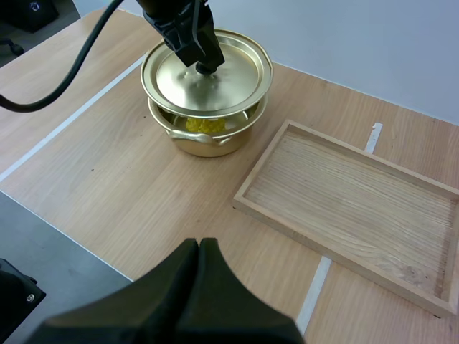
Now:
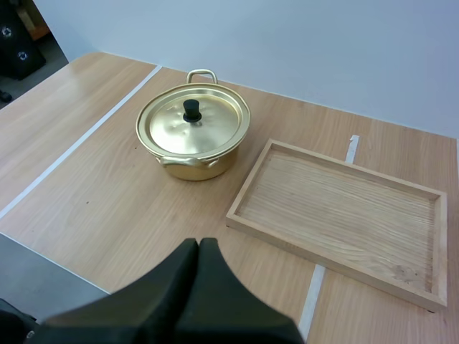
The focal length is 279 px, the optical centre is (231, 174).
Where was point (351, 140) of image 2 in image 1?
[373, 128]
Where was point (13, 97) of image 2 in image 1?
[24, 51]
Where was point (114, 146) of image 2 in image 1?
[123, 113]
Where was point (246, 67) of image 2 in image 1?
[268, 38]
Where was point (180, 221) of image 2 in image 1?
[186, 197]
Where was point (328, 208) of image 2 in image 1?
[341, 199]
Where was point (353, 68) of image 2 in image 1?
[387, 48]
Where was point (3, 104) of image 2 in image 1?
[13, 57]
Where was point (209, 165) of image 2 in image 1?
[220, 143]
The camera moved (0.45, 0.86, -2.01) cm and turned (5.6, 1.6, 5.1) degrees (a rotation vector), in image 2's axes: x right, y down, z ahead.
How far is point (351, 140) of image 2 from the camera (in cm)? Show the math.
Match in image 1: (373, 128)
Lens distortion: small
With the camera's turn undone = (373, 128) rotated by (-5.6, -1.6, -5.1) degrees = (358, 144)
Parallax in x = 358 - 351 = 7 px, too small to triangulate
Depth ≈ 47.5 cm
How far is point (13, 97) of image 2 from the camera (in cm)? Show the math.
Match in image 1: (24, 51)
Lens distortion: small
With the camera's turn undone = (24, 51) rotated by (-5.6, -1.6, -5.1) degrees = (10, 99)
Parallax in x = 10 - 13 = -3 px, too small to triangulate
Depth ≈ 175.7 cm
